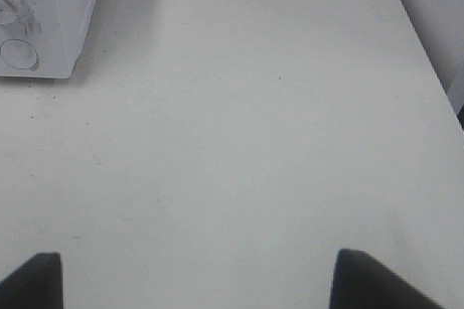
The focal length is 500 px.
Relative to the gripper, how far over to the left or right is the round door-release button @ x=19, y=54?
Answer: 16.5 cm left
